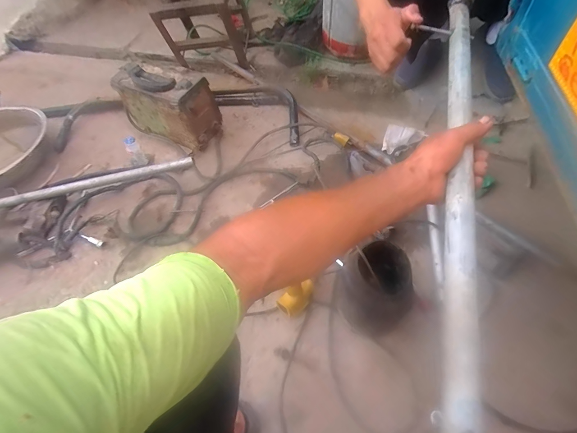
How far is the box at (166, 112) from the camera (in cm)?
104.3
